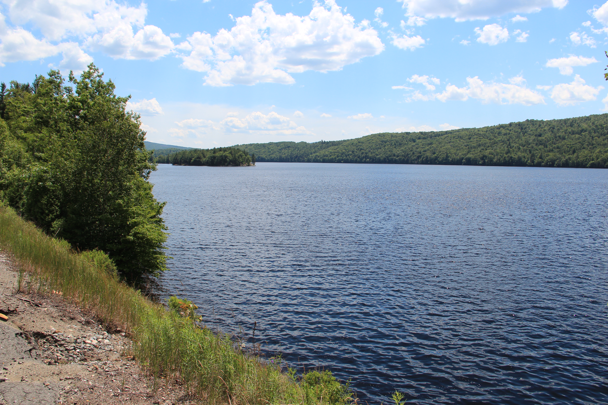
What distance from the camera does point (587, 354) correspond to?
1545cm

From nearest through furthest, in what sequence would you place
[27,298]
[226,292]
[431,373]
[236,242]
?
[27,298] < [431,373] < [226,292] < [236,242]

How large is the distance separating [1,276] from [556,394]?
20.4 m

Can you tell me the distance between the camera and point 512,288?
23.0 metres

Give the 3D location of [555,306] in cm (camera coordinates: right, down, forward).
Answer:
(1443, 597, 2034)

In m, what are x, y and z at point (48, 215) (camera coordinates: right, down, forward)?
(-18.46, 0.92, 25.56)

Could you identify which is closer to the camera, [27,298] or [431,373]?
[27,298]

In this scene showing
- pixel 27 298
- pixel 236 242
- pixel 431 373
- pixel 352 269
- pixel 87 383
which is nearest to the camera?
pixel 87 383

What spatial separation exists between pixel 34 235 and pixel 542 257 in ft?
119

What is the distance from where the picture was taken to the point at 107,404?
7688 mm

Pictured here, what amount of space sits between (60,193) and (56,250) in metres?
10.9

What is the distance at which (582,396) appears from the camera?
12859 millimetres

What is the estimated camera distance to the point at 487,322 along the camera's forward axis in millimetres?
18312

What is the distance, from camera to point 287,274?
1013 inches

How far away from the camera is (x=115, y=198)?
2478cm

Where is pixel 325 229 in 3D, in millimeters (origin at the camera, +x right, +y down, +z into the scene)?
(2531, 3161, 40906)

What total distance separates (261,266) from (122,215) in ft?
34.4

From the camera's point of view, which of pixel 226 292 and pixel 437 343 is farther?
pixel 226 292

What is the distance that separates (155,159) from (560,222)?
50691 millimetres

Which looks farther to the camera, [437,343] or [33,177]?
[33,177]

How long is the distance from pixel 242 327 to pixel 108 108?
18802 millimetres

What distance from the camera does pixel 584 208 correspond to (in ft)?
188

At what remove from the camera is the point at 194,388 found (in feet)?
30.3
